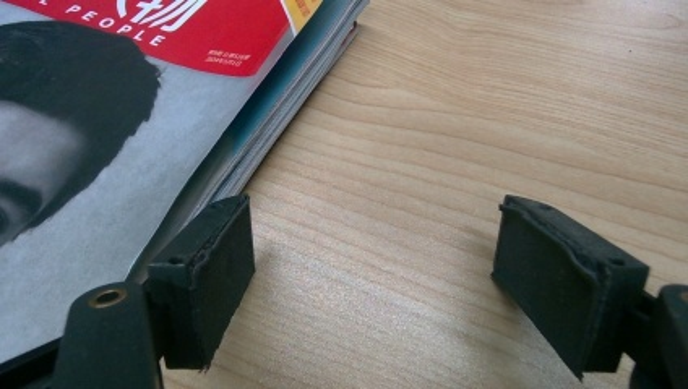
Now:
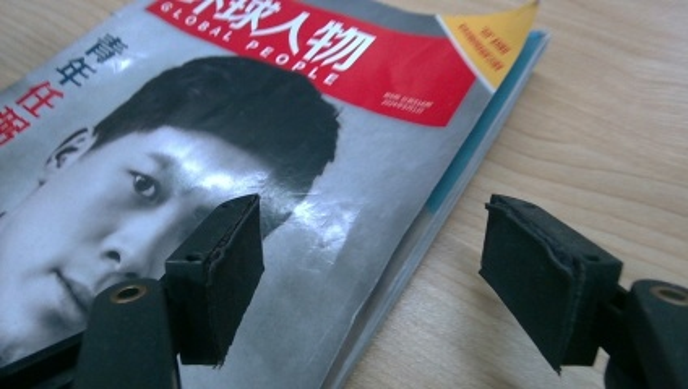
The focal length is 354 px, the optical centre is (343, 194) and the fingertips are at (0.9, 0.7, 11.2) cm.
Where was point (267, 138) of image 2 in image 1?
[81, 103]
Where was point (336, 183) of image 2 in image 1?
[148, 142]
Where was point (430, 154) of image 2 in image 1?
[237, 102]
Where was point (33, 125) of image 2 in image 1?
out of view
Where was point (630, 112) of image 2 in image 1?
[448, 58]
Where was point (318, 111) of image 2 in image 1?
[140, 72]
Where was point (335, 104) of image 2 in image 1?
[158, 64]
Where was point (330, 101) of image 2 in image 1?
[153, 62]
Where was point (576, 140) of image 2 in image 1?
[399, 85]
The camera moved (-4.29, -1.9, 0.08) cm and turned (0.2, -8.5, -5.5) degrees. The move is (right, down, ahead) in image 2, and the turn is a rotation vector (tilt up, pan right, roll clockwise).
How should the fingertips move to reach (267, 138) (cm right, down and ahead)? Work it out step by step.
Match in image 1: (81, 103)
Lens distortion: small
Without the rotation = (81, 103) rotated by (-0.2, 8.5, 5.5) degrees = (163, 92)
Disparity in x = 163 - 267 = -104 px
Pixels from centre = 163 - 343 = -180 px
Depth = (focal length * move right - pixels from centre * move ahead) / disparity = (354 * (-4.29) - (-180) * 0.08) / (-104) = (-1518.66 - (-14.4)) / (-104) = -1504.26 / (-104) = 14.5 cm
Right of the camera = (x - centre x) * depth / focal length = (267 - 343) * 14.5 / 354 = -3.1 cm
Down from the camera = (y - centre y) * depth / focal length = (138 - 194) * 14.5 / 354 = -2.3 cm
Offset = (right, down, depth) - fingertips = (-3.1, -2.3, 14.5) - (0.9, 0.7, 11.2) = (-4.0, -3.0, 3.3) cm
Is that point where the fingertips would close? no
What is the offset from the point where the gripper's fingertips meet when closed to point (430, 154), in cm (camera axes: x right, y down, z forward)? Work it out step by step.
Match in image 1: (237, 102)
Lens distortion: small
Without the rotation = (237, 102) rotated by (-0.2, 8.5, 5.5) degrees = (301, 99)
Disparity in x = 301 - 430 = -129 px
Pixels from centre = 301 - 343 = -42 px
Depth = (focal length * move right - pixels from centre * move ahead) / disparity = (354 * (-4.29) - (-42) * 0.08) / (-129) = (-1518.66 - (-3.36)) / (-129) = -1515.3 / (-129) = 11.7 cm
Right of the camera = (x - centre x) * depth / focal length = (430 - 343) * 11.7 / 354 = 2.9 cm
Down from the camera = (y - centre y) * depth / focal length = (154 - 194) * 11.7 / 354 = -1.3 cm
Offset = (right, down, depth) - fingertips = (2.9, -1.3, 11.7) - (0.9, 0.7, 11.2) = (2.0, -2.0, 0.5) cm
Is that point where the fingertips would close? maybe
